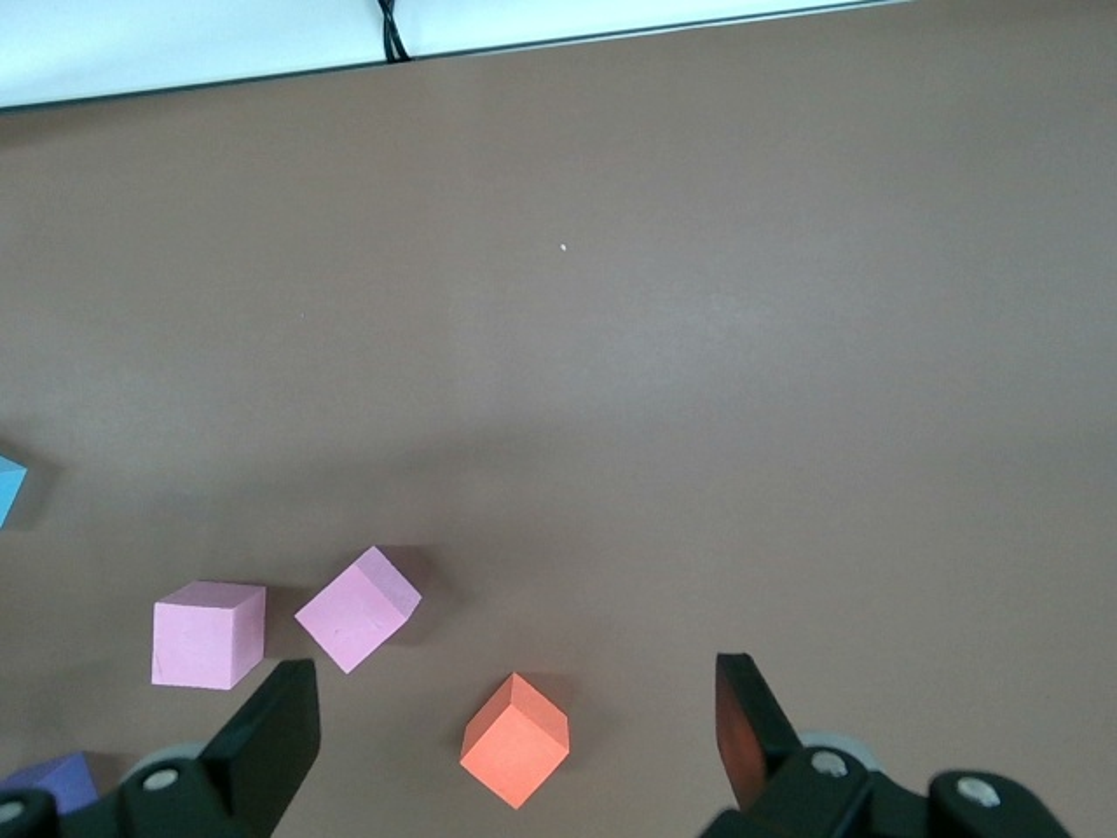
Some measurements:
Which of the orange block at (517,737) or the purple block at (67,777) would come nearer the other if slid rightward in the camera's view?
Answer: the purple block
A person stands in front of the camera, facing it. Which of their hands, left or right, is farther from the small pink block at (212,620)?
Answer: left
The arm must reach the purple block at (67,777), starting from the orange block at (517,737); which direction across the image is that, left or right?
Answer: left
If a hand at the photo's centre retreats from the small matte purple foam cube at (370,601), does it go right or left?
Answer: right
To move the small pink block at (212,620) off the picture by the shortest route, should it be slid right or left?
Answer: left
